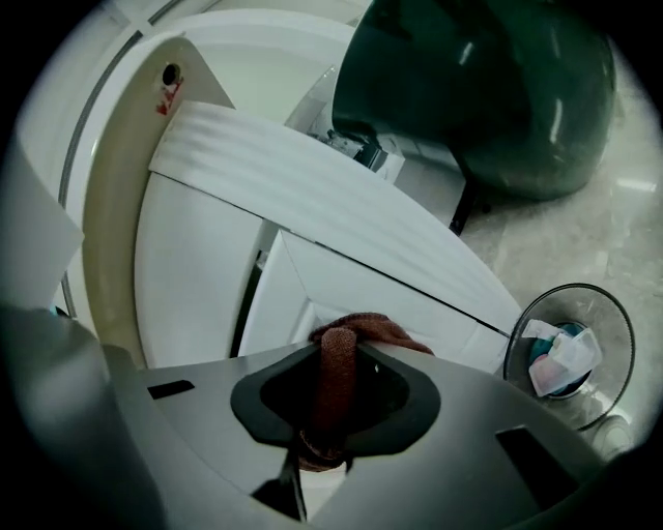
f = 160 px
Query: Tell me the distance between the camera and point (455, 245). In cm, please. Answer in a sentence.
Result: I'd estimate 10.1 cm.
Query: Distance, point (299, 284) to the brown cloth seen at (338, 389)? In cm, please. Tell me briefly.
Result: About 6.4 cm.
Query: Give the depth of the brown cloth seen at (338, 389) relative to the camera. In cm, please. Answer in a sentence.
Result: It's about 7.3 cm away.
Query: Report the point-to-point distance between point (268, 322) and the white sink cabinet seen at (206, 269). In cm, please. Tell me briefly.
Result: Best guess: 4.8 cm.
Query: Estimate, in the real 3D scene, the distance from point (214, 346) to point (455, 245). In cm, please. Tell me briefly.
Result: Approximately 19.0 cm.
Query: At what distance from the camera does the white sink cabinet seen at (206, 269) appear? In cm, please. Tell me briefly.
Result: 7.5 cm from the camera.
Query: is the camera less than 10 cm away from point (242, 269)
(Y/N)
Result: Y
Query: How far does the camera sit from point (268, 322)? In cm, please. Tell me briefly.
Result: About 8.8 cm.
